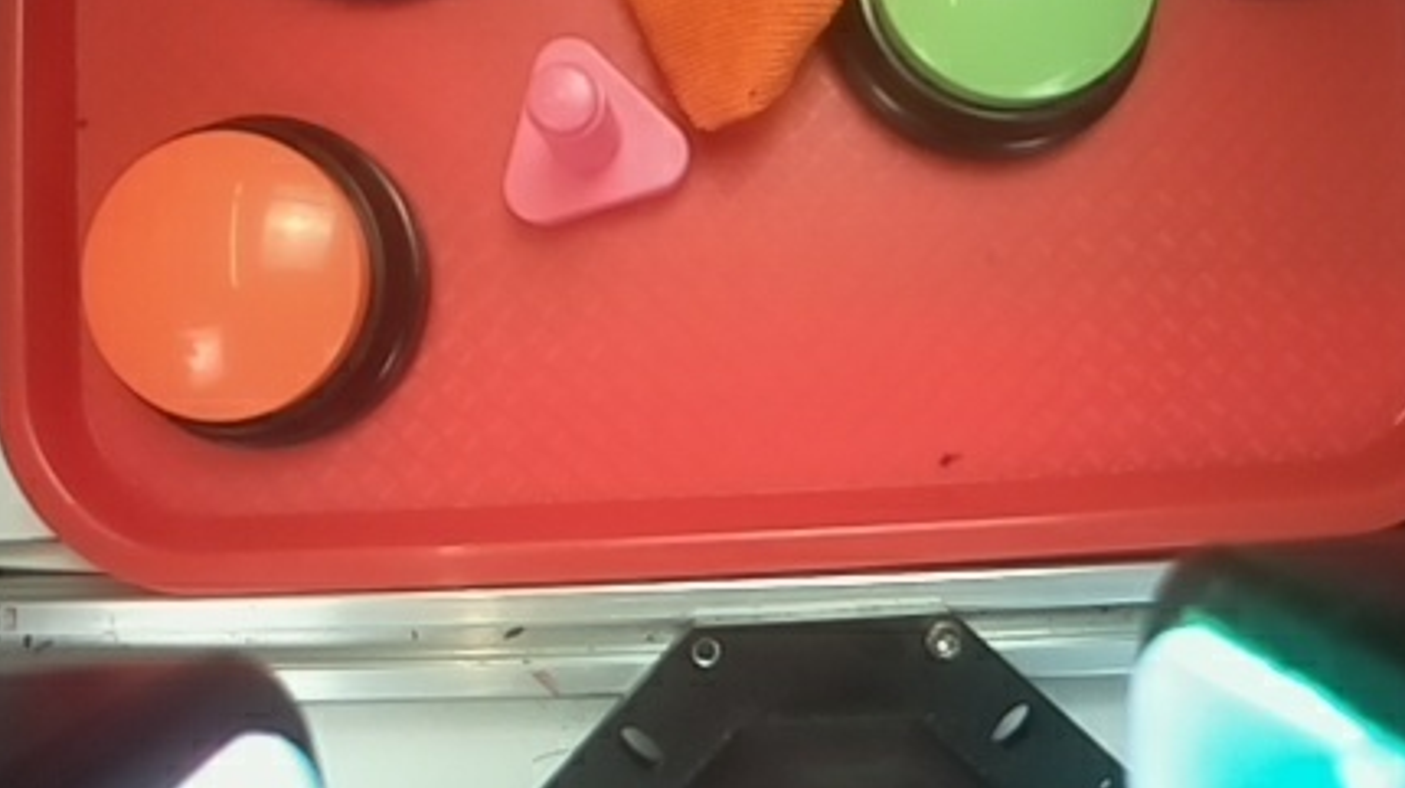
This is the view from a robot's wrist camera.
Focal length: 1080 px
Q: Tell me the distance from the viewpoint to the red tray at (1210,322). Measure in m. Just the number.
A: 0.294
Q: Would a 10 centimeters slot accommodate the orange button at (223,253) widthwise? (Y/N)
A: Y
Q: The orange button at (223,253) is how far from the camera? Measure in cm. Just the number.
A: 25.8
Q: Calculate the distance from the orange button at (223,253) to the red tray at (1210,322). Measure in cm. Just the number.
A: 25.7
